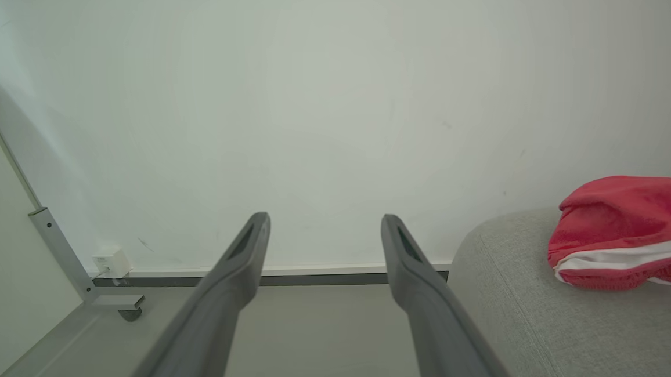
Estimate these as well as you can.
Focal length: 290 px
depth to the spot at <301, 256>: 0.81 m.
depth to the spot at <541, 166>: 0.62 m.
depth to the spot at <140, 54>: 0.64 m.
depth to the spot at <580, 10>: 0.50 m.
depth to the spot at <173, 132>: 0.71 m.
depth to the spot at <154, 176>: 0.77 m.
